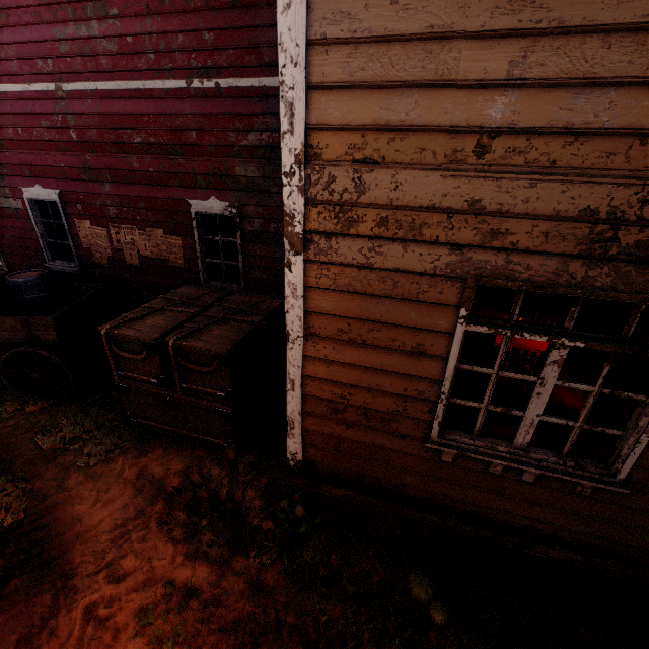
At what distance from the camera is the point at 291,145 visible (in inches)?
84.4

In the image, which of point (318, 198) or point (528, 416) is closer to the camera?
point (318, 198)

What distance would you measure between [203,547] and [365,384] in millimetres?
2581

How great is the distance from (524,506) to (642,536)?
880 mm

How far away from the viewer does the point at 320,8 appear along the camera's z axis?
1.83 metres

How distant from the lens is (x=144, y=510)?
4105 mm

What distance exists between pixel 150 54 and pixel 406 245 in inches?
216

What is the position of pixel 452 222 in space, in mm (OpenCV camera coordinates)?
(829, -659, 2098)

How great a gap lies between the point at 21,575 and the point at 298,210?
4736 millimetres

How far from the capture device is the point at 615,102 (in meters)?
1.66

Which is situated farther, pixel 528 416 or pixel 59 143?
pixel 59 143

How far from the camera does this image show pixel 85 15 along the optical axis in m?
4.94

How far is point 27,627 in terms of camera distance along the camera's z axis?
120 inches

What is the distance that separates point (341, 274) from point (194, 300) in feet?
13.2

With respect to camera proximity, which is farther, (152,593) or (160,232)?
(160,232)

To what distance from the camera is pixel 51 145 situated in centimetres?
608

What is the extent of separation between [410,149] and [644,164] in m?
1.23

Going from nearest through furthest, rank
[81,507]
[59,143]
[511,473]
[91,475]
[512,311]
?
1. [512,311]
2. [511,473]
3. [81,507]
4. [91,475]
5. [59,143]

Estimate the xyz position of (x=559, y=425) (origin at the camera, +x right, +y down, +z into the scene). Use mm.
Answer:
(3137, 1348, 4336)

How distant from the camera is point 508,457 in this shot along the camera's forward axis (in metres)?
2.67

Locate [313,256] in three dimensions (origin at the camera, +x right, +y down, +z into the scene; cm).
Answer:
(-8, -52, 245)

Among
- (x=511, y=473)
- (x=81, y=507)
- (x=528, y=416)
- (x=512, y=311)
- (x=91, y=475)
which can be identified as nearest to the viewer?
(x=512, y=311)

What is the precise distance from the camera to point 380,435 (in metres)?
3.01
